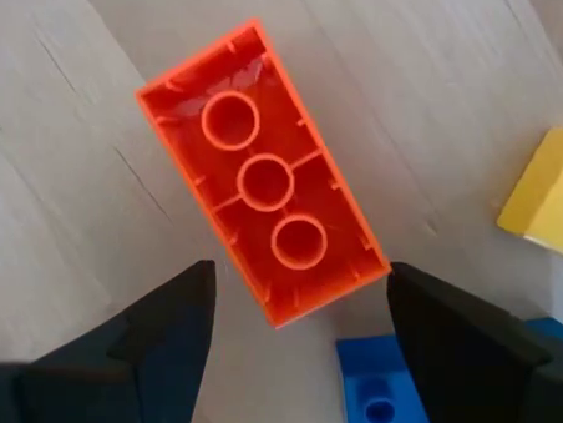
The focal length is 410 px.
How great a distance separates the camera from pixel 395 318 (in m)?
0.102

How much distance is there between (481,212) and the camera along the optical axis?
11.0 centimetres

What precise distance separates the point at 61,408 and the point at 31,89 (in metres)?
0.095

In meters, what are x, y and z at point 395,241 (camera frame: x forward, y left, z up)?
(0.112, -0.031, -0.008)

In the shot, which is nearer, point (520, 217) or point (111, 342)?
point (111, 342)

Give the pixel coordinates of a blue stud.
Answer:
(384,392)

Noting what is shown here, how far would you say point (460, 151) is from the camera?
4.19 inches

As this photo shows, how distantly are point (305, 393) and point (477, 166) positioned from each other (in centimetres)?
8.2

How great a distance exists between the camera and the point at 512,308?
11.5 centimetres

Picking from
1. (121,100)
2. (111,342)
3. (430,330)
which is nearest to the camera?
(111,342)

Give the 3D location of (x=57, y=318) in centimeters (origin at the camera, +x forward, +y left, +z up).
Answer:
(11.8, 6.8, -3.2)

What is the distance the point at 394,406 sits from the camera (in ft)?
0.342

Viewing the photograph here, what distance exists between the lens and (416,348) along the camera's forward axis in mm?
91

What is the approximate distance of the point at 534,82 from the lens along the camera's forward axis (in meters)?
0.102

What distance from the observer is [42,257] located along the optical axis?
0.115 metres

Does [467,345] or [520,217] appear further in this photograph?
[520,217]

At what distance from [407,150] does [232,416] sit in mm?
93

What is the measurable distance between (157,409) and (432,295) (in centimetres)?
5.7
